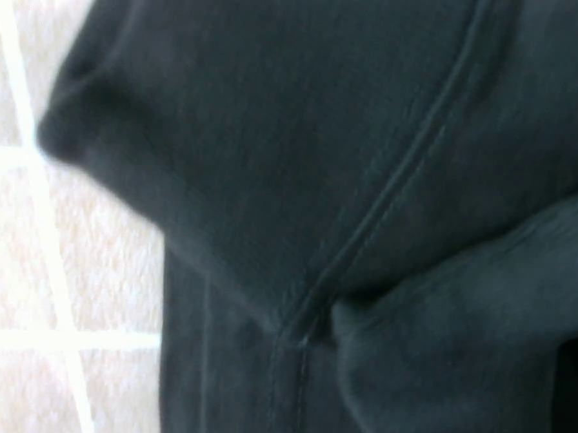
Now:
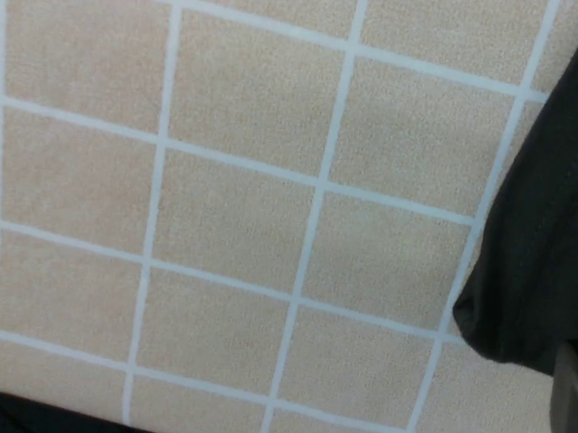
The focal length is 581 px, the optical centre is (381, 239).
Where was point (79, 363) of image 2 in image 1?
out of view
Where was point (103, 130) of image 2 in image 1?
out of view
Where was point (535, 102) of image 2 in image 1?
out of view
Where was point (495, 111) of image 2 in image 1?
out of view
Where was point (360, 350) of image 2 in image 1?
out of view
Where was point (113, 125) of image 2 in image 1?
out of view
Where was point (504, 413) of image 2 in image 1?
out of view
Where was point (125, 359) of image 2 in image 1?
out of view
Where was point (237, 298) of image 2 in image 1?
out of view
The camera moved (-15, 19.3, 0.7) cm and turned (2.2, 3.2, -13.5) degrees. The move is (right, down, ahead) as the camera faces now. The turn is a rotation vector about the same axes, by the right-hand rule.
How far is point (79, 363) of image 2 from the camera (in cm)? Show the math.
Match in image 1: out of view, so can't triangulate
Depth: about 19.5 cm
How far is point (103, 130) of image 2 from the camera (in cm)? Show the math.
Match in image 1: out of view, so can't triangulate
Depth: about 16.9 cm
